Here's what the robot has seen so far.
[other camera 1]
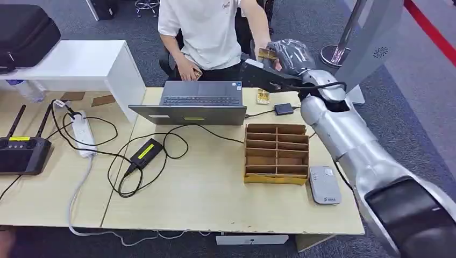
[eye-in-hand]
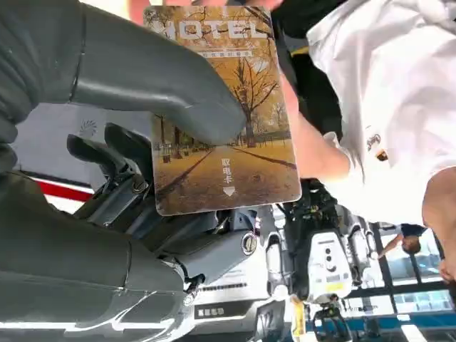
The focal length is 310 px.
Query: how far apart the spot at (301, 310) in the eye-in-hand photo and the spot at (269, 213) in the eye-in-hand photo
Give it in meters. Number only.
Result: 0.59
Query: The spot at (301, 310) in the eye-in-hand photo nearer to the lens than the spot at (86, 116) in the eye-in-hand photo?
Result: no
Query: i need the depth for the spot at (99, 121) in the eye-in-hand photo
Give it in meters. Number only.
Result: 1.44
